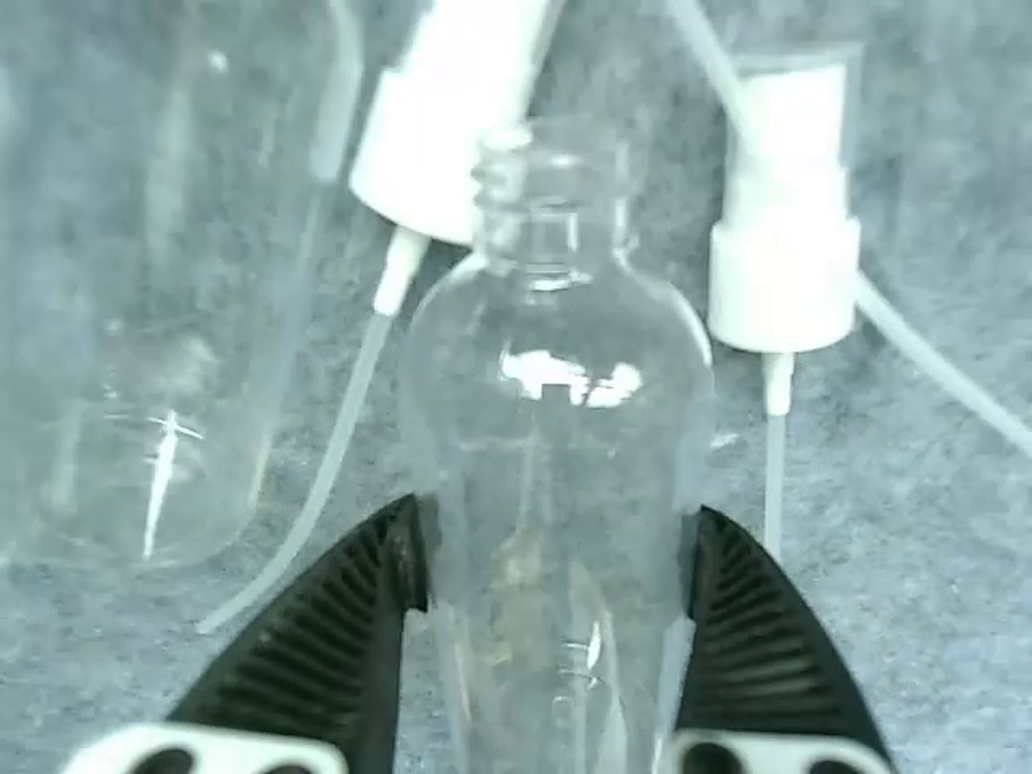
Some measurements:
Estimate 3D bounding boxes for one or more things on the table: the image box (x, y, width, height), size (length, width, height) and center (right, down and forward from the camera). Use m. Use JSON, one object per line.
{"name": "white spray pump", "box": [708, 48, 153, 508], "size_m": [0.090, 0.022, 0.020], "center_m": [0.042, -0.007, 0.124]}

